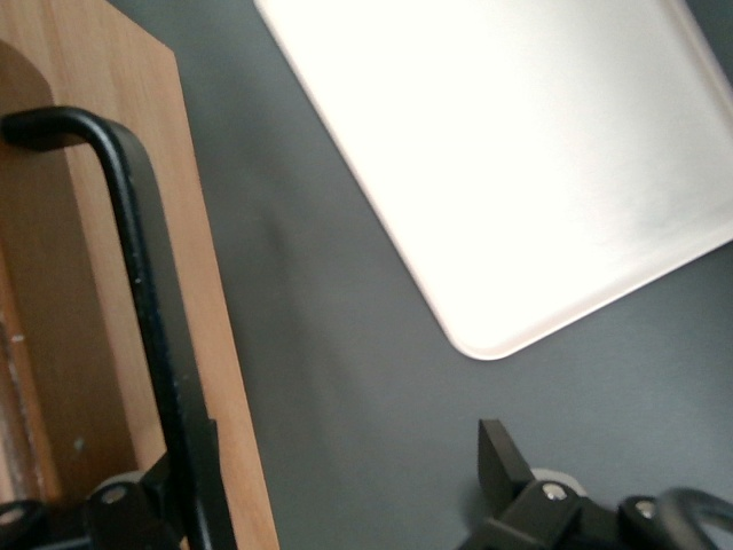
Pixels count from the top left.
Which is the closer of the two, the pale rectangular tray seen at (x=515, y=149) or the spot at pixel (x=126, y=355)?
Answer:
The spot at pixel (x=126, y=355)
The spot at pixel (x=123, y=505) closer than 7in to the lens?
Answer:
Yes
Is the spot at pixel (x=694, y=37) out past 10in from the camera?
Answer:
Yes
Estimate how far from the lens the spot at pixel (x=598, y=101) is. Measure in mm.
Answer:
~344mm
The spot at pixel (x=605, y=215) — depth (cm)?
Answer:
~35cm
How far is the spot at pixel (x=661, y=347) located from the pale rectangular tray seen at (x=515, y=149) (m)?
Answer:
~0.20m
